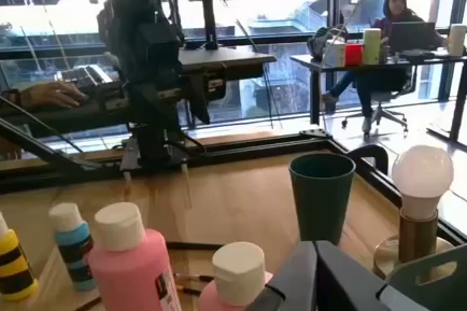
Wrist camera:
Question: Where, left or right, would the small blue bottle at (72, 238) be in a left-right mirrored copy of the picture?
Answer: right

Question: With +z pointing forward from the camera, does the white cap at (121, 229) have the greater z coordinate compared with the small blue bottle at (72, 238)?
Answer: no

